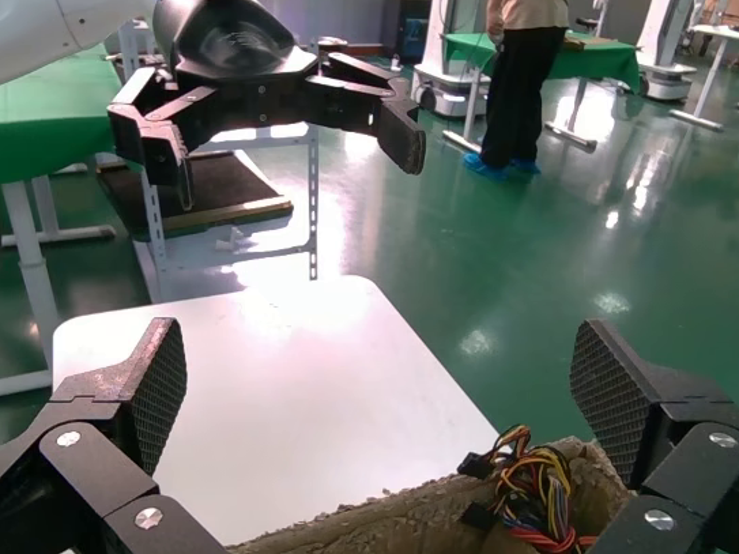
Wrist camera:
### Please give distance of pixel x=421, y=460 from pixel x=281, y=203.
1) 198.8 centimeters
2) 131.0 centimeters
2)

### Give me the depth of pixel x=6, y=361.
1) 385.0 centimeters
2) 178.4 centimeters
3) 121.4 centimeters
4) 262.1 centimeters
2)

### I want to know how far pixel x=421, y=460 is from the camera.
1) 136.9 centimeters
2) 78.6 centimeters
2)

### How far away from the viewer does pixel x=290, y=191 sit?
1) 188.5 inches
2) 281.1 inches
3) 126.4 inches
3)

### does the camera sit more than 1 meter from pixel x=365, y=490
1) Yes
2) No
2)

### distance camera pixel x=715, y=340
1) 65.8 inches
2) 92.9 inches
2)

